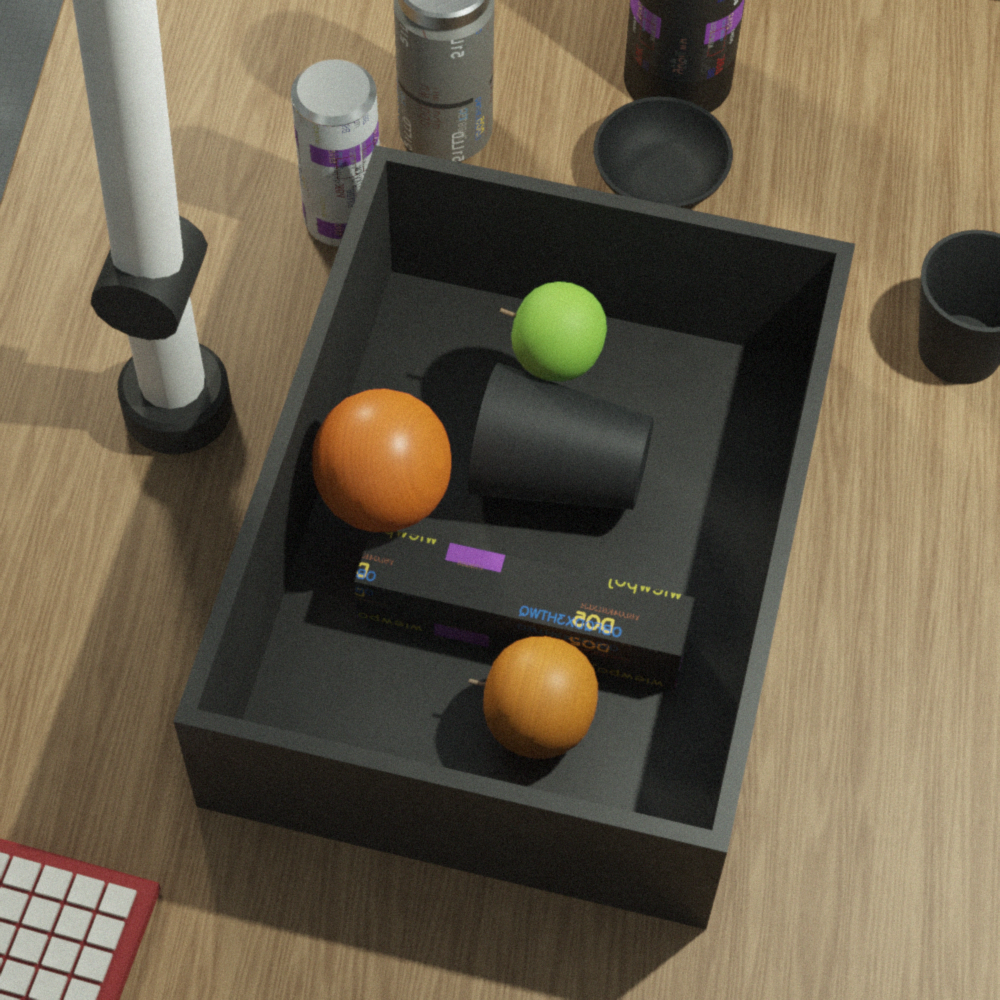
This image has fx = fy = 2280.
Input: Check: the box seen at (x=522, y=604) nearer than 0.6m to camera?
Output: nope
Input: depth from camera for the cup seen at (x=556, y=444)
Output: 1.35m
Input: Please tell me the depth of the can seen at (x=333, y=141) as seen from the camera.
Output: 1.41m
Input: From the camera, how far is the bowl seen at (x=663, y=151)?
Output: 1.55m
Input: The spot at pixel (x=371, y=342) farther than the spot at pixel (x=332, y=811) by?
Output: 0.20m
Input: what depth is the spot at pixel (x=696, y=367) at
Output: 1.47m
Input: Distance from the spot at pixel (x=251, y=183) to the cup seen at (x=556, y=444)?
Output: 0.33m
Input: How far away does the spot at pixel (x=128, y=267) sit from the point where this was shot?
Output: 1.28m
